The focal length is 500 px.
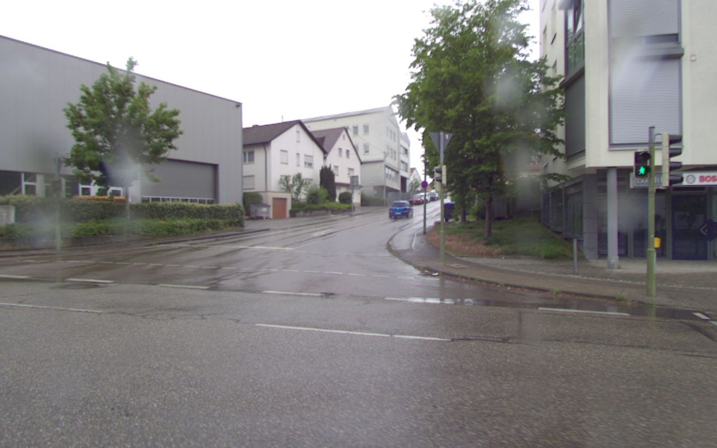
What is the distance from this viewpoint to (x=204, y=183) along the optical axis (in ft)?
144

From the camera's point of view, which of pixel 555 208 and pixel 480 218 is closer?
pixel 555 208

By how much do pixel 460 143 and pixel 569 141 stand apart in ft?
16.3

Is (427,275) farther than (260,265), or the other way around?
(260,265)

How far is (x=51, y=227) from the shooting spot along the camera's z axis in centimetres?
2346

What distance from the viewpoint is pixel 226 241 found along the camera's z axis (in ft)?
90.8

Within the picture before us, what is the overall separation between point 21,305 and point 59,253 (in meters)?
13.1

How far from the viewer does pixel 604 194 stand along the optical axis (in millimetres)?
17800

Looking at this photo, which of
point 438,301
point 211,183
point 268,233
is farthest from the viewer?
point 211,183

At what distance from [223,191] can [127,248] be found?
2127 cm

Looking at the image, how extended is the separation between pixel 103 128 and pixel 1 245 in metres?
6.72

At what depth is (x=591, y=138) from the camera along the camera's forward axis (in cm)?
1467

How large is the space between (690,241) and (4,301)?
19.5 metres

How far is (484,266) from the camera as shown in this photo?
16324 millimetres

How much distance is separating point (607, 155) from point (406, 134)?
15529 millimetres

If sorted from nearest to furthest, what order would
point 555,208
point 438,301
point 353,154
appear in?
point 438,301 < point 555,208 < point 353,154

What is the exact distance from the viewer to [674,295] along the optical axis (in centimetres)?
1102

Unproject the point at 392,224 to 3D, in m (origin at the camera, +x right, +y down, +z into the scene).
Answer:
(2.79, 0.00, 41.75)

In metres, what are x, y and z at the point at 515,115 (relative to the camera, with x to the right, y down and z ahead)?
(5.15, -3.47, 16.50)

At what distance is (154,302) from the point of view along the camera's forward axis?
1002 cm

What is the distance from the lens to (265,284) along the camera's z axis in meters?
12.9

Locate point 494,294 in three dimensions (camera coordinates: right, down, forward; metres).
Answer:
(3.29, 1.66, 12.24)

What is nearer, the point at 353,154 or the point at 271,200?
the point at 271,200
